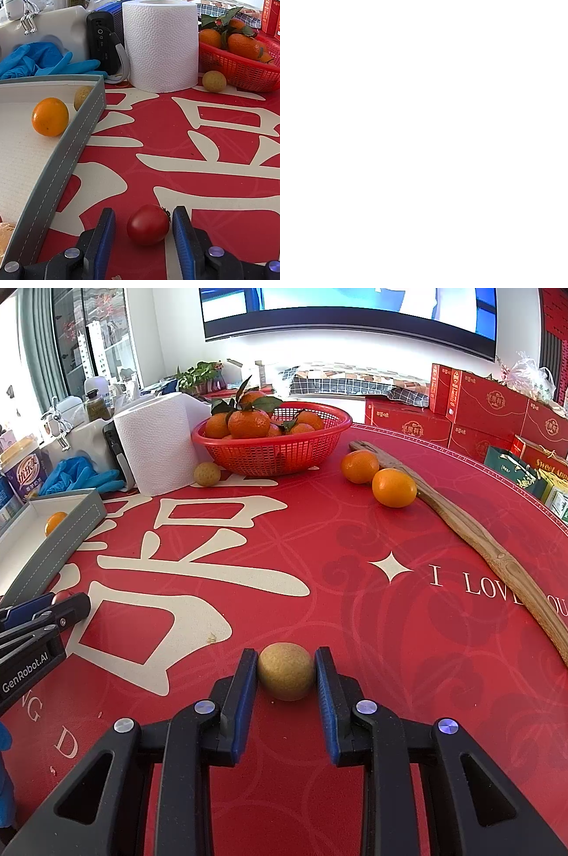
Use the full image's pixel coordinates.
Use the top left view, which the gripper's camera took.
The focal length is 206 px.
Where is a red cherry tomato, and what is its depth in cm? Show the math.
Position in the image: (148, 224)
Edge pixels: (126, 225), (169, 225)
Size in pixels = 169 - 126 = 43 px
Actual size ~ 2.4 cm
Depth = focal length * actual size / size in pixels = 206 * 2.4 / 43 = 11.5 cm
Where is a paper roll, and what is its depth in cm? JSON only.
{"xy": [160, 44], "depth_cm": 17.6}
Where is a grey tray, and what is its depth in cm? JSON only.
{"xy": [67, 148], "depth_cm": 13.5}
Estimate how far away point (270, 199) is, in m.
0.132
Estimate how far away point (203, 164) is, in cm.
15.6
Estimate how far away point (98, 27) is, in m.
0.198
